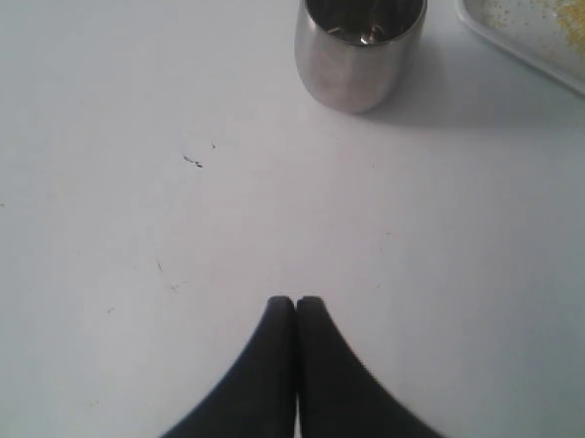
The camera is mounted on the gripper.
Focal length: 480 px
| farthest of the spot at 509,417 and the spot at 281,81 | spot at 281,81 |
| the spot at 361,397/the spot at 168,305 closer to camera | spot at 361,397 |
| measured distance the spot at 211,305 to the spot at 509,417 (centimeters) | 17.1 |
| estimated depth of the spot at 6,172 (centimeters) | 30.7 |
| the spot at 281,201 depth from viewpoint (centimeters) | 30.5 |
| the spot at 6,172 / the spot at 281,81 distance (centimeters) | 18.8 |
